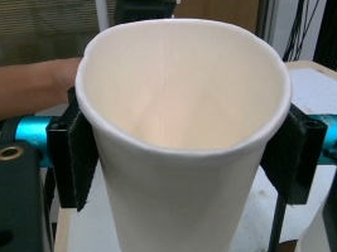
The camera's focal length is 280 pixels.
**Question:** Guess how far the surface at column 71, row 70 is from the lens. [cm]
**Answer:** 30.9 centimeters

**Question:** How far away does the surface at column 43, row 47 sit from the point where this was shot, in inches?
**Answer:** 92.4 inches

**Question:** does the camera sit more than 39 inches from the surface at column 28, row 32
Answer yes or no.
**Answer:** Yes

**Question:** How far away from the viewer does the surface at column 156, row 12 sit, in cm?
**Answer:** 23.4 centimeters

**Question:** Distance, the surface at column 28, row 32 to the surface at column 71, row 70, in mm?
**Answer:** 2335 millimeters

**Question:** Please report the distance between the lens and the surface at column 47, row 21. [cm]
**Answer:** 226.2 centimeters

